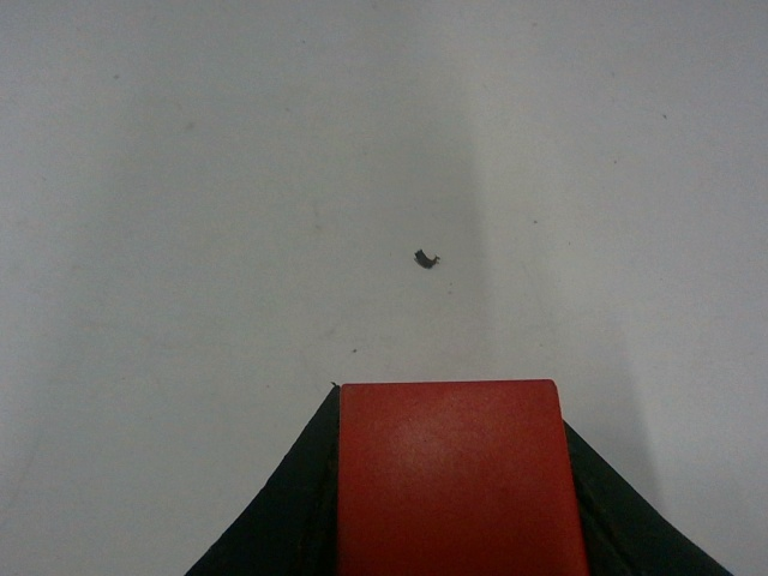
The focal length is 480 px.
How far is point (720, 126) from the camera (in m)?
0.171
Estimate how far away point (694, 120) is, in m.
0.173
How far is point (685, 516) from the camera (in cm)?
11.9
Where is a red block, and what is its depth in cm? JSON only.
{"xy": [457, 483], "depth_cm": 7.1}
